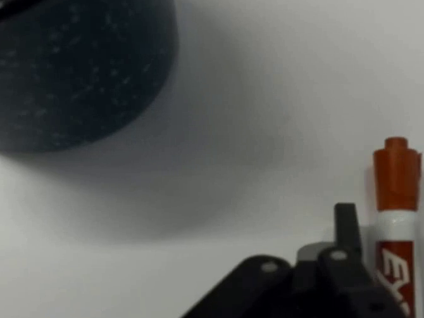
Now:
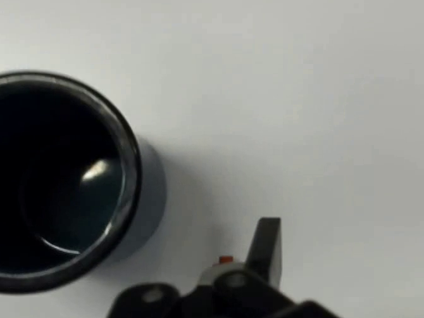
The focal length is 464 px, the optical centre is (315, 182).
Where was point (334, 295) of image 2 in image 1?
out of view
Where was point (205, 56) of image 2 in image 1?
out of view
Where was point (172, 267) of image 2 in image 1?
[186, 165]
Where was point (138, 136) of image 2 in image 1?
out of view
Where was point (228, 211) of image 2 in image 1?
[280, 81]
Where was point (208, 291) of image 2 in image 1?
on the gripper
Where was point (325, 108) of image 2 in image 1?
out of view
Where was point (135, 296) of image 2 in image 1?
on the gripper
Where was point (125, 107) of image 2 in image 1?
out of view
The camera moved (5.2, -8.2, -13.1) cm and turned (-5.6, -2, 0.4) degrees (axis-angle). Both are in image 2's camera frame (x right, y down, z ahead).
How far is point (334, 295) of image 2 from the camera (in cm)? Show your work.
In image 1: out of view, so can't triangulate
Depth ≈ 32.7 cm
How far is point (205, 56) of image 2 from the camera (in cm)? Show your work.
In image 1: out of view, so can't triangulate
Depth ≈ 33.0 cm
